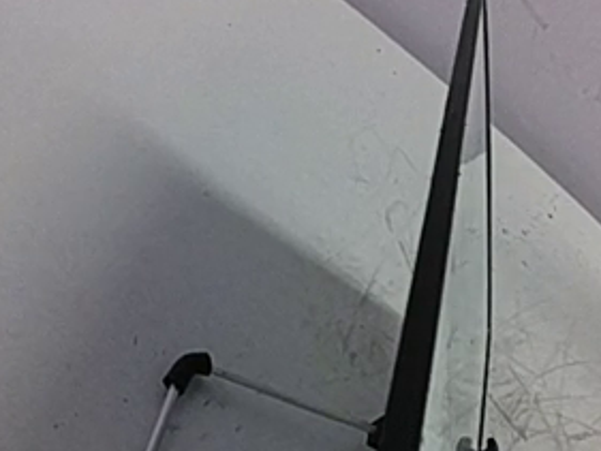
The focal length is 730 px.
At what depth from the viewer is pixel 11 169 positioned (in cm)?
37.6

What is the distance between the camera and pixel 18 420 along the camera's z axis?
27.9 cm

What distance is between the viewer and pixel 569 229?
2.066ft

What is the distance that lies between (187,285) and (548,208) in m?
0.391

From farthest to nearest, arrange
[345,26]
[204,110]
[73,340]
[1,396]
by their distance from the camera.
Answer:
[345,26]
[204,110]
[73,340]
[1,396]

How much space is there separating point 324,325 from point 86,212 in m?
0.144

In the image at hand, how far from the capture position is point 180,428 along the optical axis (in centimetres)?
31.2

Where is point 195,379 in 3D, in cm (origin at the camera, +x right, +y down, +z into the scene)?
(-5.0, 7.2, 33.5)

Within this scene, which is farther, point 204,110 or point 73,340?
point 204,110

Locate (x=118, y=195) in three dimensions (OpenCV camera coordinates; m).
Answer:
(-0.101, -0.018, 0.399)

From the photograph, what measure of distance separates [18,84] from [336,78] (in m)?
0.287

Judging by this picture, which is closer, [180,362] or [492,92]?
[180,362]

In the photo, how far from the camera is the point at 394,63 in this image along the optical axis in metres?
0.711

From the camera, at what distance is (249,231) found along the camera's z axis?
0.428 metres

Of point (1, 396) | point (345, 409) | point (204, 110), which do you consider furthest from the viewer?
point (204, 110)

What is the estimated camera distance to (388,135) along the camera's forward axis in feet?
1.941

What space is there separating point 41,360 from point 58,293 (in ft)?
0.131

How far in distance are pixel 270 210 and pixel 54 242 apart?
5.66 inches

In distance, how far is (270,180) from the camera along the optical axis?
47.4cm

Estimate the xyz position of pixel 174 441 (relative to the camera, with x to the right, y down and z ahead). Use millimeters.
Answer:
(-56, 93, 305)

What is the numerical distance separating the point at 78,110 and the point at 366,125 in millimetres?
242

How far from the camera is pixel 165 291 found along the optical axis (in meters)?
0.365

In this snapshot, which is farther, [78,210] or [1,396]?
[78,210]
